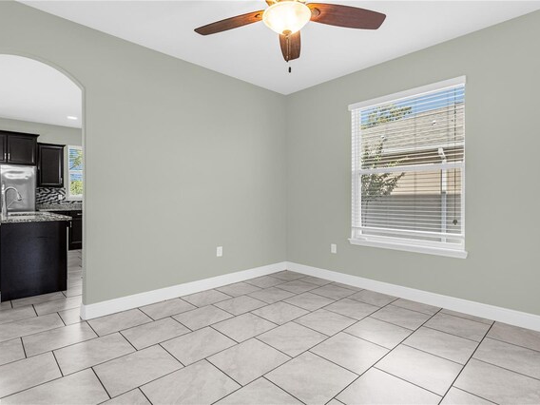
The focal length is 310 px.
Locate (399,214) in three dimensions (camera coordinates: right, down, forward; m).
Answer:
(1.50, 0.14, 3.50)

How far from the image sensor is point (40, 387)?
1.90 m

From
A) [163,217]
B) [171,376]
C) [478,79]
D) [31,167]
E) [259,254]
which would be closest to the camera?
[171,376]

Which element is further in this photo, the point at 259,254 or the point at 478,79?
the point at 259,254

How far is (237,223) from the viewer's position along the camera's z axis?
13.8ft

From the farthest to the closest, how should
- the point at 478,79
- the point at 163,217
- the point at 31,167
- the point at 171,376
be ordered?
the point at 31,167 → the point at 163,217 → the point at 478,79 → the point at 171,376

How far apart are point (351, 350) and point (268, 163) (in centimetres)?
292

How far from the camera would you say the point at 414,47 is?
316 centimetres

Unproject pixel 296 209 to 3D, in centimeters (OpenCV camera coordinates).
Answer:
(40, 11, 467)

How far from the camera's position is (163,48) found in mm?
3327

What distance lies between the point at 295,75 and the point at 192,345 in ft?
10.9

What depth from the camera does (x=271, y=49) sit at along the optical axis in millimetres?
3300

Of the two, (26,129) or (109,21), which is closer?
(109,21)

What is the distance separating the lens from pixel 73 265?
17.4ft

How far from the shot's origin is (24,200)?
615 cm

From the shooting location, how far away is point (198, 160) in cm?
378

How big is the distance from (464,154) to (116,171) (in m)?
3.43

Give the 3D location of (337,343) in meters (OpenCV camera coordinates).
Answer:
(0.54, 1.11, 2.40)

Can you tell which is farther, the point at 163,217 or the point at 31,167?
the point at 31,167

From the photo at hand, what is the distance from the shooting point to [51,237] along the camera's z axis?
378cm

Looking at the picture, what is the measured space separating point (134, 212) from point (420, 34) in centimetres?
336

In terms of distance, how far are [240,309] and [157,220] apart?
1319mm

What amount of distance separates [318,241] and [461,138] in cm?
217
